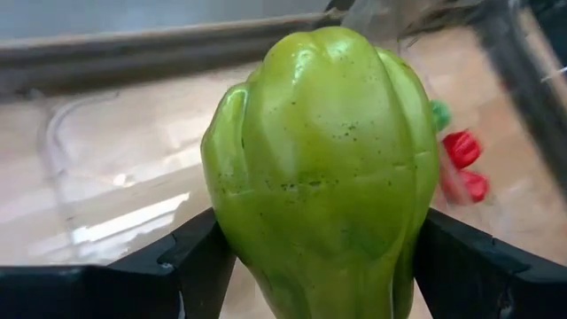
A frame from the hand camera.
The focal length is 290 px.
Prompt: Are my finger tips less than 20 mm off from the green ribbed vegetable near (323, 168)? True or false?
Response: False.

